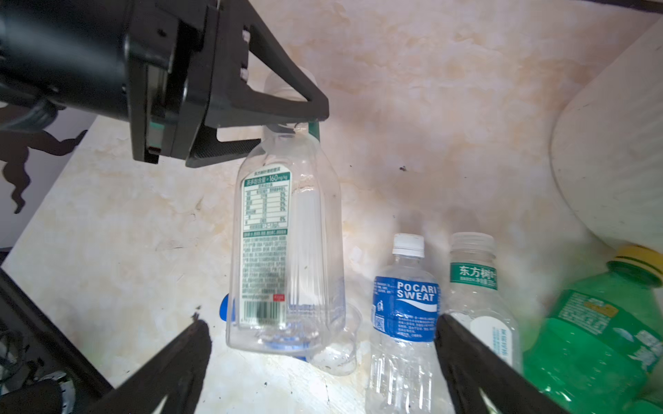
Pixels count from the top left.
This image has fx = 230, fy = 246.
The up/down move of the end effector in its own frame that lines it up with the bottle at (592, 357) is 0.097 m down.
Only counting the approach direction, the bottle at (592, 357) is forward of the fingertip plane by 0.044 m.
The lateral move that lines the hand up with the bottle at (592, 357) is 0.211 m right.
